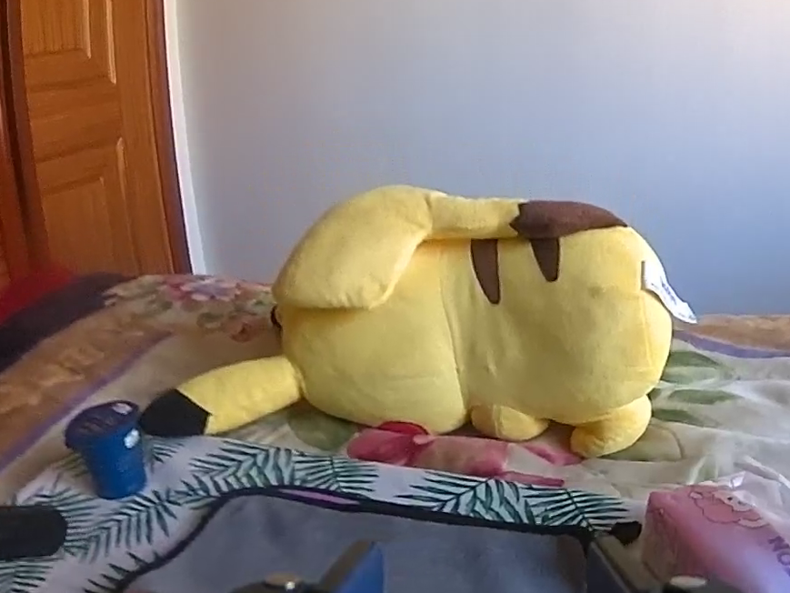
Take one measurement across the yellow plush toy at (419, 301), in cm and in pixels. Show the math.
Actual size ≈ 22.2 cm
Edge pixels: (413, 422), (425, 190)
Size in pixels = √((425 - 413)² + (422 - 190)²) = 232 px
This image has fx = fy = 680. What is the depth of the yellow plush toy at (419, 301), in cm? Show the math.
Depth = focal length · actual size / size in pixels = 680 · 22.2 / 232 = 65.1 cm
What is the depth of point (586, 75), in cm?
142.0
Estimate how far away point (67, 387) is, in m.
0.686
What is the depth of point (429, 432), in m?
0.643
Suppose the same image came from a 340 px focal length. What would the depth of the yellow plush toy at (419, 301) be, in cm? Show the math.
Depth = focal length · actual size / size in pixels = 340 · 22.2 / 232 = 32.5 cm
